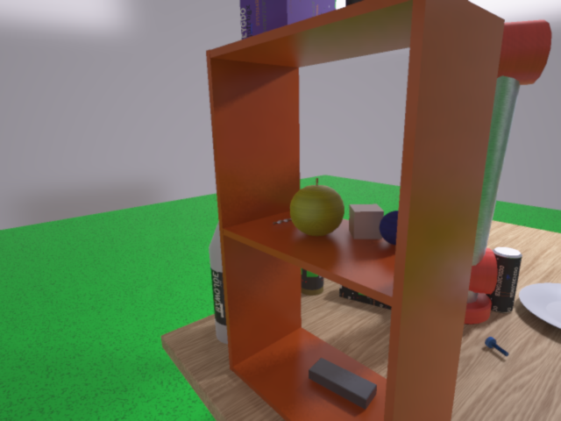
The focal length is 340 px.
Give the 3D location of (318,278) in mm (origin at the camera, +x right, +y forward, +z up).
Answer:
(91, 808, -163)

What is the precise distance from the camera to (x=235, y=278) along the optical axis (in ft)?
1.78

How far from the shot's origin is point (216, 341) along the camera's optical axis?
655 mm

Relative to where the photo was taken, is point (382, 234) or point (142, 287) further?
point (142, 287)

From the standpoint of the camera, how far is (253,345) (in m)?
0.60

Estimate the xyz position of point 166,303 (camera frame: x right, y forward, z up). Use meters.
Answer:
(-0.709, 2.108, -0.578)

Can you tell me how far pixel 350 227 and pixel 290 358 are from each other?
0.27m

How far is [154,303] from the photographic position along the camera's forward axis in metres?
2.10

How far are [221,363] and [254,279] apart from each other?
0.549 feet

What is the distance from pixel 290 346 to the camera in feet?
2.04

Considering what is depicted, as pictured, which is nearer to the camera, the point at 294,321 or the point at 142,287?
the point at 294,321

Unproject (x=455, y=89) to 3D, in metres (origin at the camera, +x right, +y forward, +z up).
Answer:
(0.151, 0.292, 0.104)

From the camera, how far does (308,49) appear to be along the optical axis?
0.41 m

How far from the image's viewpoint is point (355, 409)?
19.08 inches

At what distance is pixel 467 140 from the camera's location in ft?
1.08

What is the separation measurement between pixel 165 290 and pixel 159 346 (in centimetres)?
59.7

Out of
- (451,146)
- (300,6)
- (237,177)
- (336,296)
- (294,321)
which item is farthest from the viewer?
(336,296)

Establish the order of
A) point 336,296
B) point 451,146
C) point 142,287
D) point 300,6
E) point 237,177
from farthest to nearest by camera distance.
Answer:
1. point 142,287
2. point 336,296
3. point 237,177
4. point 300,6
5. point 451,146

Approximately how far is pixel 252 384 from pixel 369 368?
0.20m

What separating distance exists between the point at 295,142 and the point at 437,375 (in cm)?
39.3

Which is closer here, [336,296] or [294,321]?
[294,321]

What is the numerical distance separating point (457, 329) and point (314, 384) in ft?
0.78

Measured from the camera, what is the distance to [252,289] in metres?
0.57
